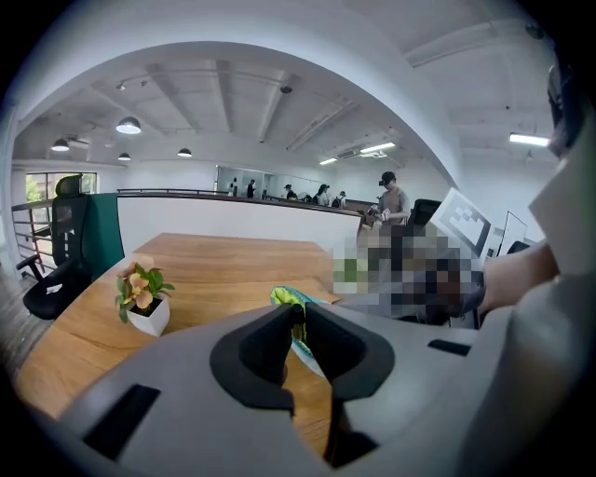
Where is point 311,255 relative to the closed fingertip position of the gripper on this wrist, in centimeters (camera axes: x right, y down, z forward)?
(7.2, 5.7, 63.7)

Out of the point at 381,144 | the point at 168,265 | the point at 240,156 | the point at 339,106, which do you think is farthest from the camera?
the point at 240,156

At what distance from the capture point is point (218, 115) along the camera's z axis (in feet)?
10.43

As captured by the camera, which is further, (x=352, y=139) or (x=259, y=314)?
(x=352, y=139)

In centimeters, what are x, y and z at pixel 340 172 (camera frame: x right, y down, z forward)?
(177.6, -253.4, 529.2)

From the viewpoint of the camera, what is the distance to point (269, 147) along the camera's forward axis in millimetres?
4869

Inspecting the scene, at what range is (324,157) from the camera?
5251 mm

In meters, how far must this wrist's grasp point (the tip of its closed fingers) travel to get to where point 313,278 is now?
0.43

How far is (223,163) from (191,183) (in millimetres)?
1488

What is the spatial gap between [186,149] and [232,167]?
1770mm

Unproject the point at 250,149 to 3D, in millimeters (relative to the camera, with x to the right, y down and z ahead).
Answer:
(-1729, -3259, 4724)

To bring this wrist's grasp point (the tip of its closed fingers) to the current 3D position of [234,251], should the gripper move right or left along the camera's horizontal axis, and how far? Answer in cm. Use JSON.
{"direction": "left", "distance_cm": 30.3}

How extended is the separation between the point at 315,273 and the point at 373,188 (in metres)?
5.02

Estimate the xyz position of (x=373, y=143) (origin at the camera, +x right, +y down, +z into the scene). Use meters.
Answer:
(2.328, -2.753, 3.484)

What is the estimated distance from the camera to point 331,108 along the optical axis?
270.5 centimetres

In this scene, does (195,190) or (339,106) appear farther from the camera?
(195,190)

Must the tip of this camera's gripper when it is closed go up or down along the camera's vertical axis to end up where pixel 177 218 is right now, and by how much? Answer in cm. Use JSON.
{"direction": "up", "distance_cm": 15.0}

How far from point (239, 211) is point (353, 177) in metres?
5.34

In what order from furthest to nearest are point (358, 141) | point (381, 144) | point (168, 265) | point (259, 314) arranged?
point (358, 141), point (381, 144), point (168, 265), point (259, 314)

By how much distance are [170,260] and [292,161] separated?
18.412 feet

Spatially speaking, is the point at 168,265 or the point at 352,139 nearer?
the point at 168,265

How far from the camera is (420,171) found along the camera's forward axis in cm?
317.0

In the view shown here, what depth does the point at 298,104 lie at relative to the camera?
9.215ft

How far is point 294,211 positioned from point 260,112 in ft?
13.99

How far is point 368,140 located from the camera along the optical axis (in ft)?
11.51

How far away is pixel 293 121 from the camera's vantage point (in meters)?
3.59

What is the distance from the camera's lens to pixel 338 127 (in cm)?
340.7
